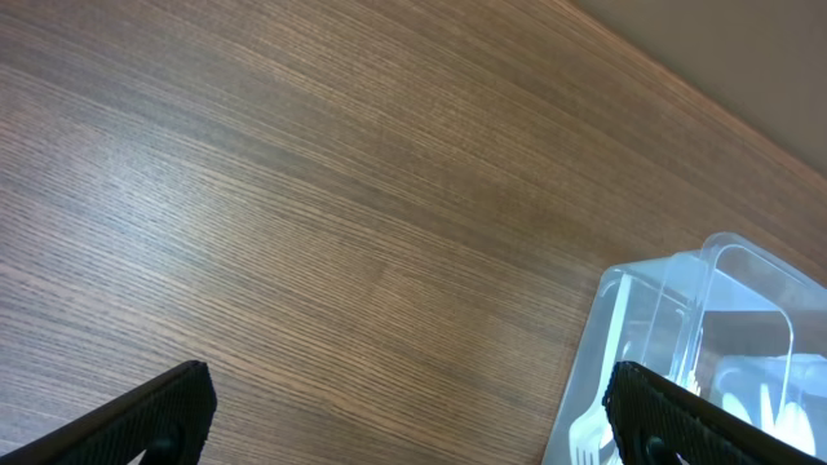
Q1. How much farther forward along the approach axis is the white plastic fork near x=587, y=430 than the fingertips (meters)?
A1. It's 0.143 meters.

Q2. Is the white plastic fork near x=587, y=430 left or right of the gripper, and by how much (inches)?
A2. Should be 5.1 inches to the right.

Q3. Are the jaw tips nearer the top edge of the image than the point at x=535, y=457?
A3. Yes.

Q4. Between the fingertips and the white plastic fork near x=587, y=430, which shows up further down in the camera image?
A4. The white plastic fork near x=587, y=430 is further down in the camera image.

